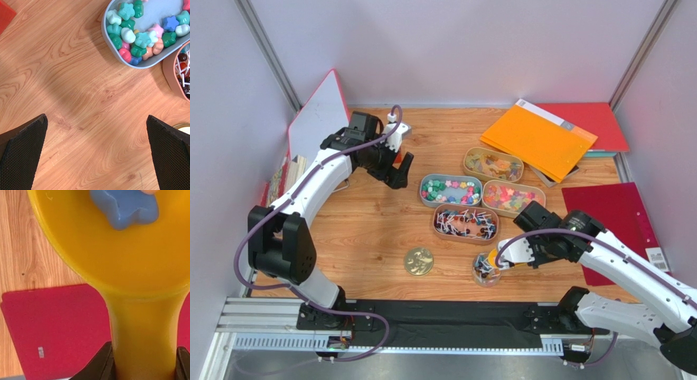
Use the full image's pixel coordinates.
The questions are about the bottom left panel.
- Quick one: depth of the yellow scoop @ (x=140, y=260)? I need it in inches. No need to be exact. Digits only.
= 4
- Determine whether the spot at pixel (x=7, y=252) is positioned at a distance of less than 6 inches from the camera. (yes/no)
= No.
- What's the distance to the spot at pixel (x=120, y=308) from the camera position? I need it in inches. No need to be exact. Digits only.
= 4
- Could you work out the distance between the spot at pixel (x=7, y=252) and the spot at pixel (x=145, y=202)? I need it in inches. No need to be exact. Digits only.
= 8
- Estimate how far the yellow scoop @ (x=140, y=260) lies from the spot at pixel (x=38, y=276) in the physical scene. I need it in inches. No need to be exact. Digits only.
= 8
- So which is further, the spot at pixel (x=145, y=202) or the spot at pixel (x=38, y=276)?
= spot at pixel (x=38, y=276)
- Please tell me whether the spot at pixel (x=7, y=326) or the spot at pixel (x=171, y=341) is farther from the camera.
= spot at pixel (x=7, y=326)
